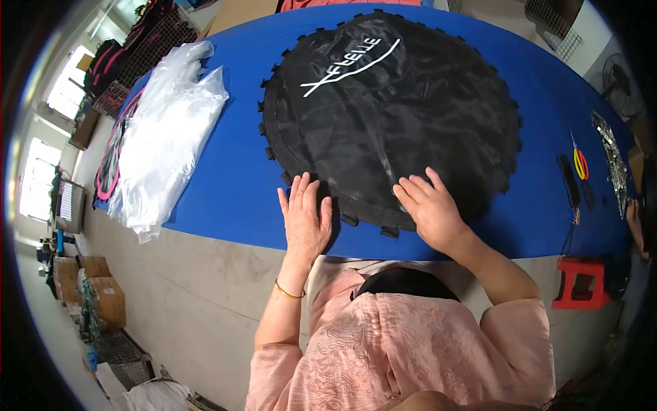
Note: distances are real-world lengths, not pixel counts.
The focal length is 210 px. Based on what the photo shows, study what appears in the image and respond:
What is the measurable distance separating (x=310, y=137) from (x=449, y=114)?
33.7cm

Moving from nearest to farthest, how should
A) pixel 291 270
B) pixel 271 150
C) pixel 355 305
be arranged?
pixel 355 305 → pixel 291 270 → pixel 271 150

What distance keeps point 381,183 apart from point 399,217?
3.14 inches

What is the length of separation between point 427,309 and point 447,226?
0.138 m

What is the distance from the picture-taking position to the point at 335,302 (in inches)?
19.03

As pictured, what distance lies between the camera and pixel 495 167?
1.246 ft

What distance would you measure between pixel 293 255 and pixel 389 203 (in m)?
0.215

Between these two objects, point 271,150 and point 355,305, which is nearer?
point 355,305

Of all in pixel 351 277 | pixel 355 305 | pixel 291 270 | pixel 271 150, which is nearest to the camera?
pixel 355 305

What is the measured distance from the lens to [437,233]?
1.058ft

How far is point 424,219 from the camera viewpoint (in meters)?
0.334

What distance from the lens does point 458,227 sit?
0.308 m

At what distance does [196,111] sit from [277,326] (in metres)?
0.635

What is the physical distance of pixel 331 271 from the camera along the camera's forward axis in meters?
0.548

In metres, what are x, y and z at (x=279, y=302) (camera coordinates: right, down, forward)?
(-0.108, 0.187, 0.358)

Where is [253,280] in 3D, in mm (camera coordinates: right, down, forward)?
(-537, 495, 1231)

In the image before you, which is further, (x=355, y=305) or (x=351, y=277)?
(x=351, y=277)

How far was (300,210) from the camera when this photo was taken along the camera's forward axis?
1.246ft

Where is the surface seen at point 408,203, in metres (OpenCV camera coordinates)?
(0.133, -0.001, 0.376)

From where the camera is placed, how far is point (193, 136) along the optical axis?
503mm

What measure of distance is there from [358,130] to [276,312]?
1.382ft

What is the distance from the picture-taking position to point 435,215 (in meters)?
0.322
